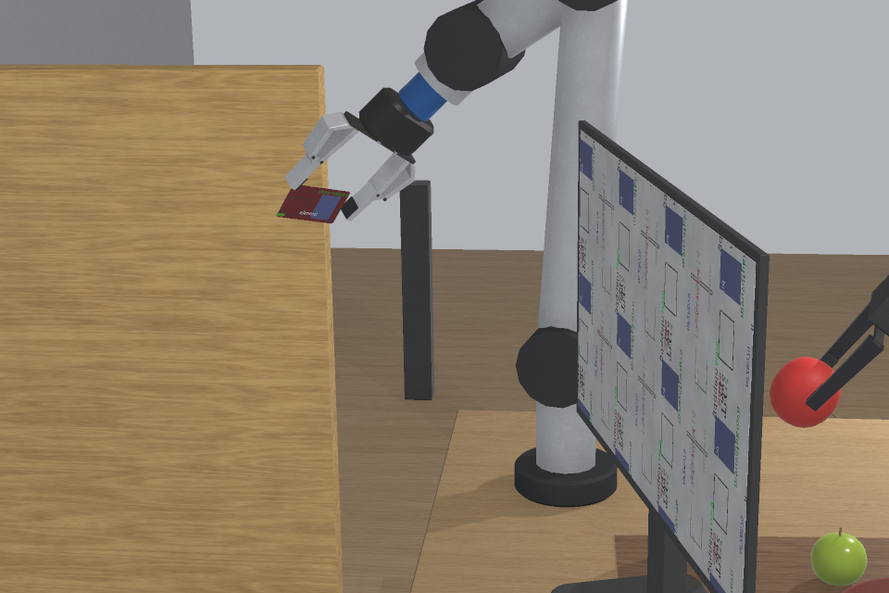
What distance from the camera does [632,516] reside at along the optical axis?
2.107 metres

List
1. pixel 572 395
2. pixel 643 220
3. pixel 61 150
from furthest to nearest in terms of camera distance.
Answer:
pixel 61 150 > pixel 572 395 > pixel 643 220

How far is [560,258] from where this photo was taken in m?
2.066

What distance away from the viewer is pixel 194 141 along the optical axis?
2613mm

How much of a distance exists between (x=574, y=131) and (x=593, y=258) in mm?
177

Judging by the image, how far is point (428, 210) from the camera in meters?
4.842

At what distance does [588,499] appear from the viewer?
2.133 metres

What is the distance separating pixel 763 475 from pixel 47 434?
1.192 meters

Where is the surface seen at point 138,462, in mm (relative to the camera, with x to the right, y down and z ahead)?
(-493, 268, 2784)

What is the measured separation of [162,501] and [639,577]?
1105mm

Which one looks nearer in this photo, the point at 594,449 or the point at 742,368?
the point at 742,368

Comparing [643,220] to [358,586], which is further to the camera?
[358,586]

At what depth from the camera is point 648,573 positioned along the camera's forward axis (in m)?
1.831

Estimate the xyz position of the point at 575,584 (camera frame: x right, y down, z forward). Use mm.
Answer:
(145, 318, 1912)

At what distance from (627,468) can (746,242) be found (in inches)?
18.18

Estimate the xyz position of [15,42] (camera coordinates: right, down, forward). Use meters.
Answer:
(-1.463, -0.866, 5.887)

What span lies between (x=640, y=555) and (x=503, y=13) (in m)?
0.653

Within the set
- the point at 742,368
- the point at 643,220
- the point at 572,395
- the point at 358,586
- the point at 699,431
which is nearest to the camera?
the point at 742,368

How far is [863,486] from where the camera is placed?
218.1 centimetres

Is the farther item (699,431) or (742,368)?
(699,431)

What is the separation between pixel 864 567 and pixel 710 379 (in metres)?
0.469

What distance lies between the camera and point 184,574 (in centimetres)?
283.6

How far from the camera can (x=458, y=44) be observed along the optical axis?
6.772 ft
